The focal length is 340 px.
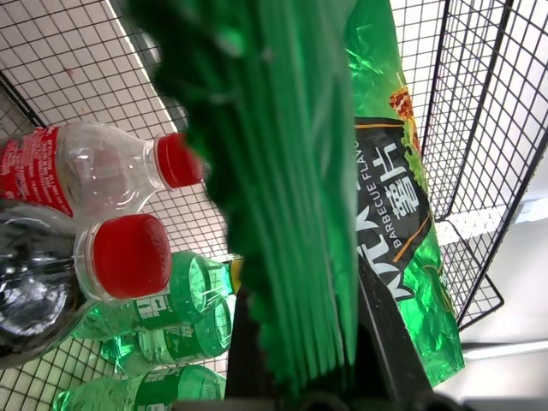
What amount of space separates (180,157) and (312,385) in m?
0.150

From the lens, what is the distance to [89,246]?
0.414ft

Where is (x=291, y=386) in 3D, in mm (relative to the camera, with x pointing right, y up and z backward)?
(3, -36, -66)

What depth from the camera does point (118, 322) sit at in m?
0.272

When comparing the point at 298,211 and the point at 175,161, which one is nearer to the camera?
the point at 298,211

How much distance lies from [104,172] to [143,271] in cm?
8.4

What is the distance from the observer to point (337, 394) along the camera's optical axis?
6.4 centimetres

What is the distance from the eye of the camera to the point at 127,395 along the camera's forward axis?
0.801 feet

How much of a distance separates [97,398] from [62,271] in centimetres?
17.9

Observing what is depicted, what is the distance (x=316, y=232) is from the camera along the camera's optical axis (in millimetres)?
62

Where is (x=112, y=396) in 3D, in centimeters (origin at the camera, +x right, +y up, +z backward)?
(-11.9, -14.1, -24.6)

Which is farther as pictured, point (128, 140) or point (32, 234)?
point (128, 140)

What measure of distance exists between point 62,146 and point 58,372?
0.193 meters

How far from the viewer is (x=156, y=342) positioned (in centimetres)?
28.8

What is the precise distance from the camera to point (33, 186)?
174mm

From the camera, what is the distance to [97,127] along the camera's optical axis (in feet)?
0.643

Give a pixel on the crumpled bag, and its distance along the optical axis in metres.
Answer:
(291, 171), 0.059 metres

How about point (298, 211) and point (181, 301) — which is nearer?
point (298, 211)
